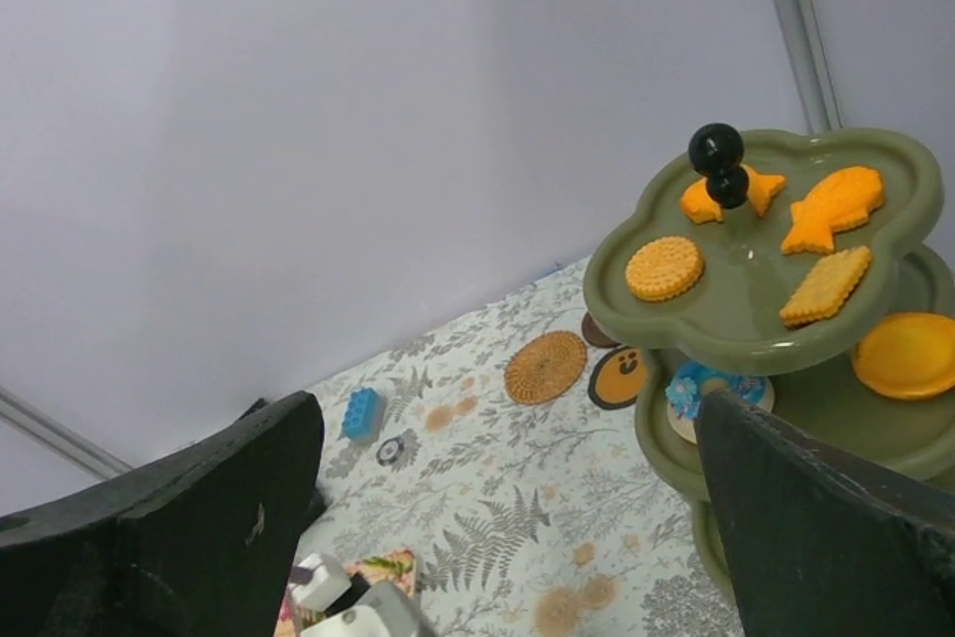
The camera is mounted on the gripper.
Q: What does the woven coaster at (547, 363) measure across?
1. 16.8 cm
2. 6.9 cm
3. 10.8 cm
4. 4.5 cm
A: 3. 10.8 cm
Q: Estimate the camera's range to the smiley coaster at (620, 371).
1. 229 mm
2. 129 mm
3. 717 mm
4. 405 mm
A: 3. 717 mm
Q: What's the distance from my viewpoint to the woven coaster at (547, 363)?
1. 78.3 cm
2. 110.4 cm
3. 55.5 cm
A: 1. 78.3 cm
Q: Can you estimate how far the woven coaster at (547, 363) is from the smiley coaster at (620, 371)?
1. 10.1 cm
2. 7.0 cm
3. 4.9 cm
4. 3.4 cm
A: 1. 10.1 cm
